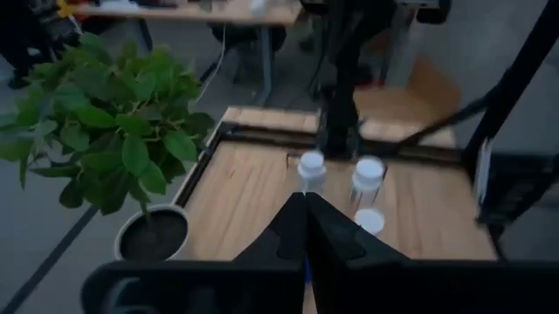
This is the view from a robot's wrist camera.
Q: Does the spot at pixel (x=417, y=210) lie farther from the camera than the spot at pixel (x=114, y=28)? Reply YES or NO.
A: NO
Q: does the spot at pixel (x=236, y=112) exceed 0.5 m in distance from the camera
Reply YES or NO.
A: YES
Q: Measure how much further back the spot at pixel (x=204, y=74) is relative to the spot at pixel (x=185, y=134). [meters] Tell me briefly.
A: The spot at pixel (x=204, y=74) is farther by 2.76 m.
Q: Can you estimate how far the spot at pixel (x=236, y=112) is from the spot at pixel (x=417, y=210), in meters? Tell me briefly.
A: That's roughly 0.66 m.
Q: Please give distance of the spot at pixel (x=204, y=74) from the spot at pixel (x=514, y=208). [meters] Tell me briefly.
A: Just about 2.91 m.
